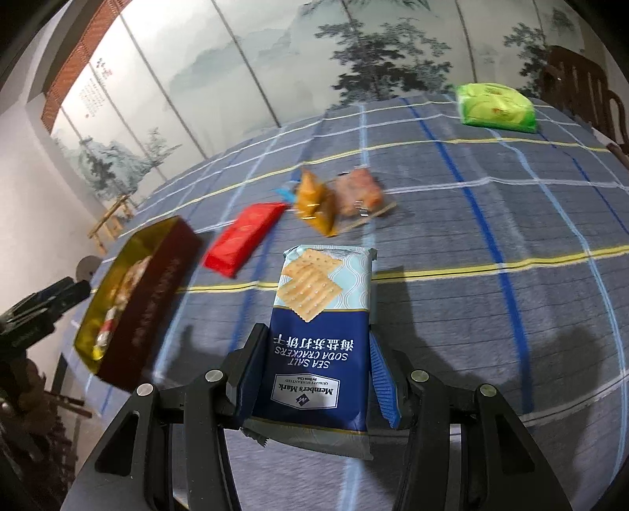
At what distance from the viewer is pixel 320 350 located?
107 mm

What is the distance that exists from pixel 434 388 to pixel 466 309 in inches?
3.59

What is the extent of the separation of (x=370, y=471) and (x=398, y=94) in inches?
45.39

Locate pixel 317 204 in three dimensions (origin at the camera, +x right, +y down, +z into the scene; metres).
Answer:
(0.001, -0.056, 0.216)

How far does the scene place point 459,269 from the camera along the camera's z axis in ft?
0.507

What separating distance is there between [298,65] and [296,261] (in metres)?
1.053

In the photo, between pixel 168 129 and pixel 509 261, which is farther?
pixel 168 129

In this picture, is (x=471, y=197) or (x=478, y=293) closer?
(x=478, y=293)

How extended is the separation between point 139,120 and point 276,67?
958 millimetres

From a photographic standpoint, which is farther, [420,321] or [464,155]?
[464,155]

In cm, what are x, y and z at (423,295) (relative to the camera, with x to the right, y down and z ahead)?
(7.4, 2.0, 15.4)

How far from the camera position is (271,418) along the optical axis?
0.090 m

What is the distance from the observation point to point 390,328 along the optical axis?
0.149 metres

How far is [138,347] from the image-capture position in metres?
0.204

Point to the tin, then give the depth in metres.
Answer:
(157, 283), 0.241 metres

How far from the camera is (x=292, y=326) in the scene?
4.64 inches

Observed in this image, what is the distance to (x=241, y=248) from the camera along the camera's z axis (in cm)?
24.4

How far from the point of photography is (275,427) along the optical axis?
88 mm
